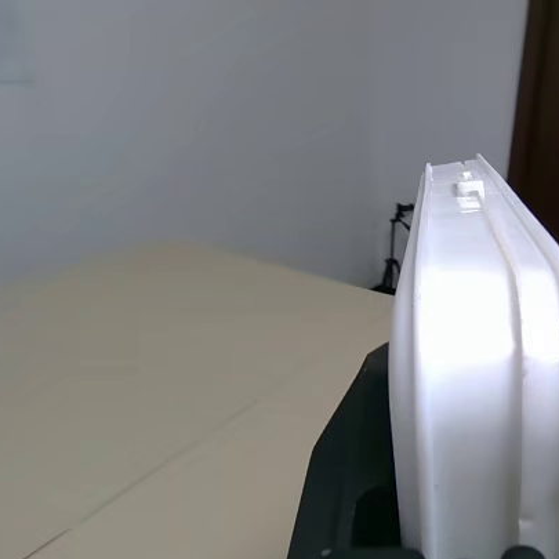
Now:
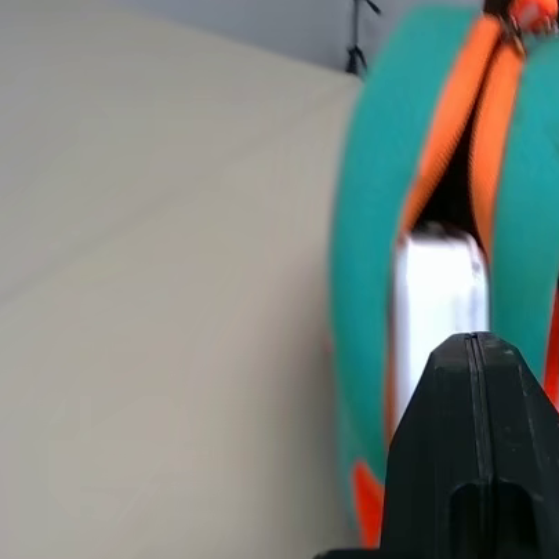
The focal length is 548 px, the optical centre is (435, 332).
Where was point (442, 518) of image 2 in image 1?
on the gripper
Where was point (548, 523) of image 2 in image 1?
on the gripper
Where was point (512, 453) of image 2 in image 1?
on the gripper
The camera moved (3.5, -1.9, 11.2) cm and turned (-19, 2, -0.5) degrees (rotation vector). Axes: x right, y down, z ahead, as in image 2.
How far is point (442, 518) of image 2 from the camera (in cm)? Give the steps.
Match in image 1: it moves with the camera, so can't triangulate
Estimated depth ~ 7.3 cm
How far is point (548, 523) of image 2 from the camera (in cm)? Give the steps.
Match in image 1: it moves with the camera, so can't triangulate
Estimated depth ~ 7.0 cm
